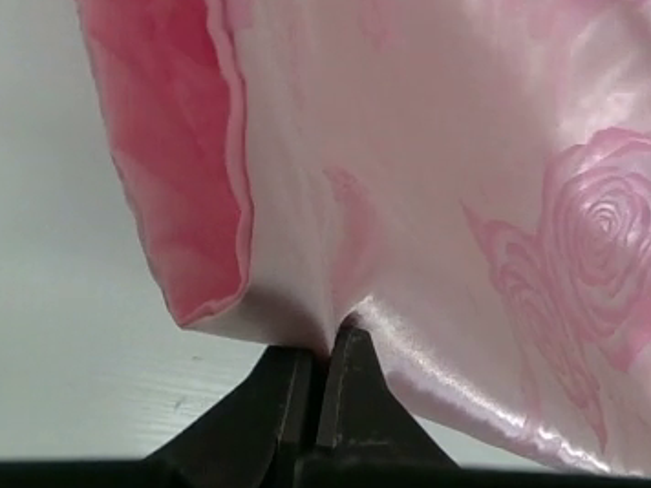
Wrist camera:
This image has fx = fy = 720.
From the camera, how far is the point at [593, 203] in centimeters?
Roughly 39.9 cm
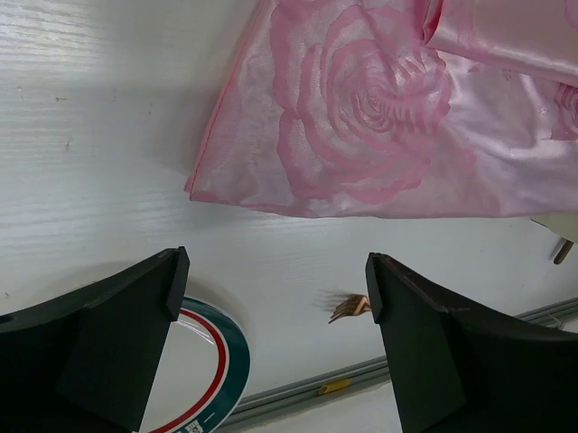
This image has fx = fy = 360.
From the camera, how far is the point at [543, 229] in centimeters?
Roughly 45.0 cm
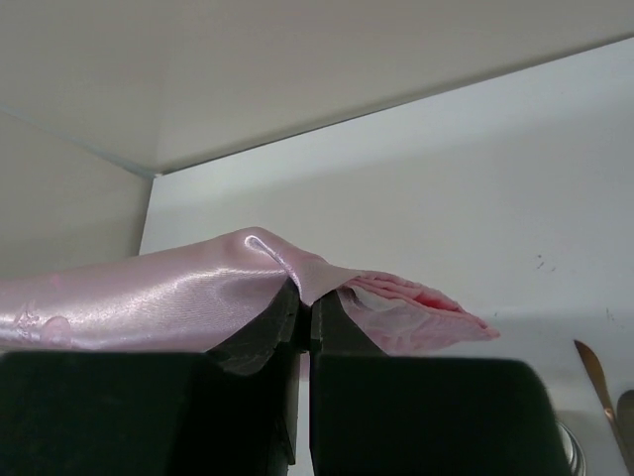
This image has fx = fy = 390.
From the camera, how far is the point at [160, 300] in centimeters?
Roughly 18.7 cm
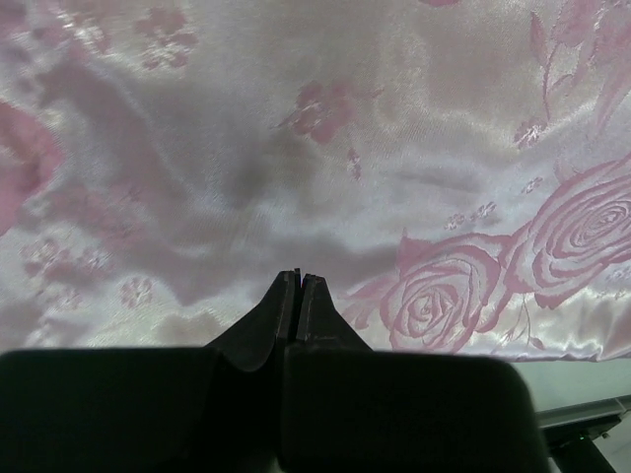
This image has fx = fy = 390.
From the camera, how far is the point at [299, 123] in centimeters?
Roughly 13.9 cm
